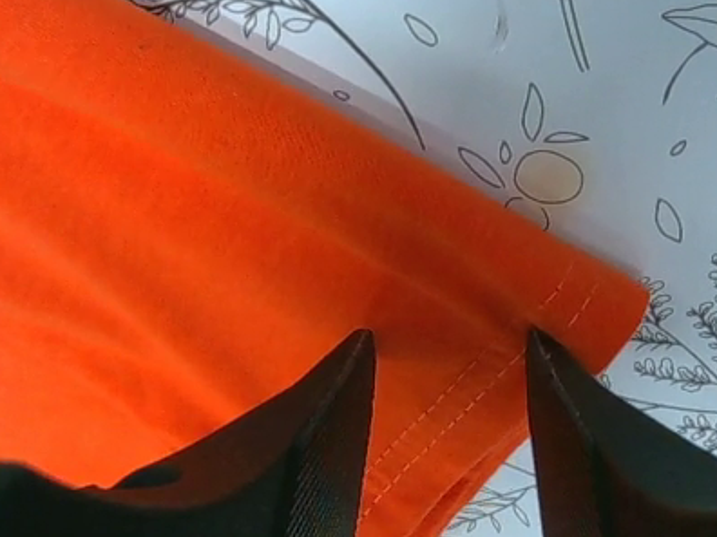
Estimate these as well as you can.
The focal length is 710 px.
Prompt: The distance from the gripper fingertips to the orange cloth at pixel (131, 234) is what? Give it in cm. Format: JSON
Response: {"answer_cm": 7.1}

